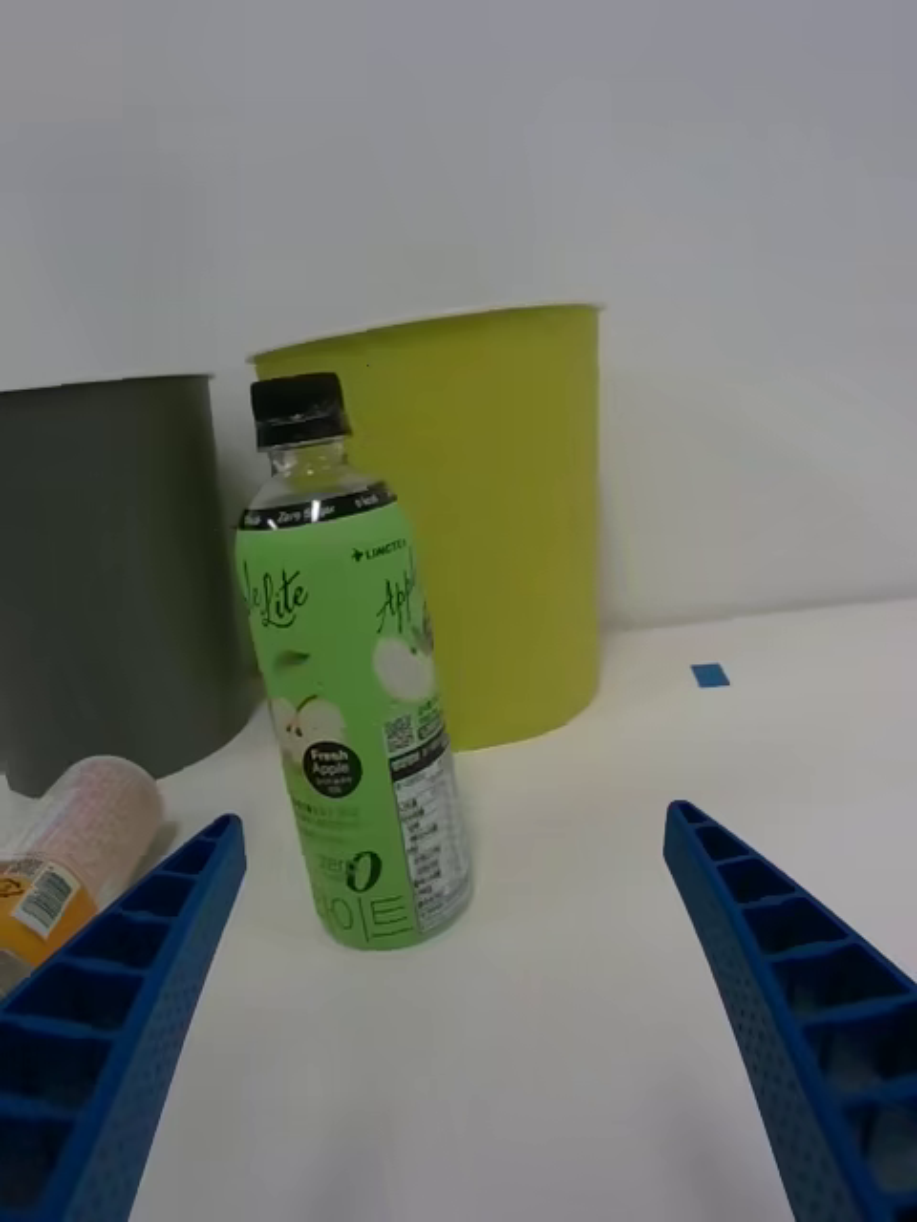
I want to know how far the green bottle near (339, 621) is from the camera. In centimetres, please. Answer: That's 23.9 cm.
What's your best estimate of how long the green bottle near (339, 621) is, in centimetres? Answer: Best guess, 20.6 cm.
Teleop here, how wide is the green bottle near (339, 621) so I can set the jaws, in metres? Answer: Roughly 0.058 m.
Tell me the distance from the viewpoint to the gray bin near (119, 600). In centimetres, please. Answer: 41.0 cm.
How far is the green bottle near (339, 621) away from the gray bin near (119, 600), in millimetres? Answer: Around 226 mm.
